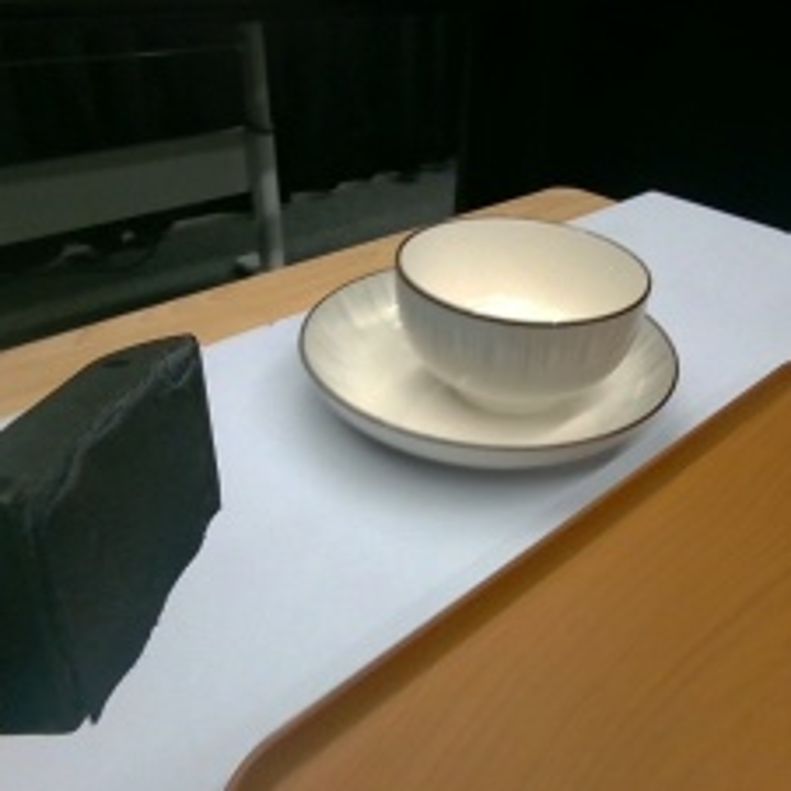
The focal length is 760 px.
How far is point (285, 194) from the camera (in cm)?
256.3
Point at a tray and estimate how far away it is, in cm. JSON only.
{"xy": [694, 677], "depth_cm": 24.6}
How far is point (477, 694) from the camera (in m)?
0.237
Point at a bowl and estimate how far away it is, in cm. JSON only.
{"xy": [523, 292], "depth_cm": 39.4}
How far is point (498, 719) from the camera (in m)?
0.230
